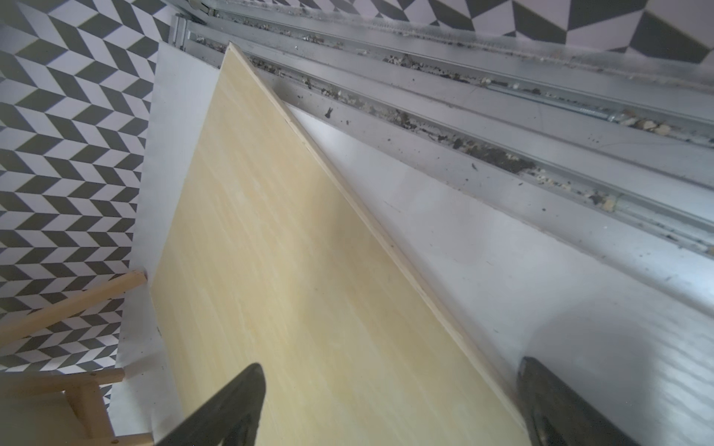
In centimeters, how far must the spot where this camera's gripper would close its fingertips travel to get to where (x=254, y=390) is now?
4.5

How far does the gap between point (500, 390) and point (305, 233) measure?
11.9 cm

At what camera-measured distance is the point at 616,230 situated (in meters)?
0.090

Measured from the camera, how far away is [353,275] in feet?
0.426

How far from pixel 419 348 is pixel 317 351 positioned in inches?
2.54

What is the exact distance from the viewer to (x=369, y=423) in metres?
0.119

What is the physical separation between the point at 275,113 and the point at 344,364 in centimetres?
16.1

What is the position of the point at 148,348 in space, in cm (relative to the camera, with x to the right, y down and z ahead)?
(-31.8, 16.0, 36.1)

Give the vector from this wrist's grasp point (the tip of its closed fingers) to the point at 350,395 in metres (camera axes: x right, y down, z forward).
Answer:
(-0.009, 0.027, 0.031)

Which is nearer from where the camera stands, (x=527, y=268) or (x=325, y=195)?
(x=527, y=268)

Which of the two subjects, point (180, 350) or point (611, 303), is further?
point (180, 350)

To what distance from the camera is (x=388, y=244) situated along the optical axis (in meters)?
0.121

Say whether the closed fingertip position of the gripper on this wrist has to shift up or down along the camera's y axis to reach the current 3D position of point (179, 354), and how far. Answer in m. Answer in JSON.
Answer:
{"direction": "down", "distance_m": 0.076}

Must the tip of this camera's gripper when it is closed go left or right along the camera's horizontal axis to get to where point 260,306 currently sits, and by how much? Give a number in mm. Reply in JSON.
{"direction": "left", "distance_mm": 78}

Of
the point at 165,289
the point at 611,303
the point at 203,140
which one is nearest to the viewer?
the point at 611,303

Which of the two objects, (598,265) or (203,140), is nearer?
(598,265)

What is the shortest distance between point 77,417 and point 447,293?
0.498 metres

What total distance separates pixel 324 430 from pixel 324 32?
25.0cm

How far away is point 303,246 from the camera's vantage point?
154 mm

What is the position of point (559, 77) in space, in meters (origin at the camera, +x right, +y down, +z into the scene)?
(0.086, -0.064, 0.113)

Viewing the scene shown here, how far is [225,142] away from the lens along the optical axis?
0.710ft

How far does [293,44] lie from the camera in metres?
0.208

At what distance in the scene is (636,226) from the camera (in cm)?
8.8

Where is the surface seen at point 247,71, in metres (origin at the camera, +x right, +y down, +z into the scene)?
(-0.098, -0.120, 0.202)

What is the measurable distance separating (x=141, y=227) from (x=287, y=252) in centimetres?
38.6

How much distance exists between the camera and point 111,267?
0.428 m

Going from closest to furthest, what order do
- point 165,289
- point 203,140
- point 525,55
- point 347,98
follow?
point 525,55 < point 347,98 < point 203,140 < point 165,289
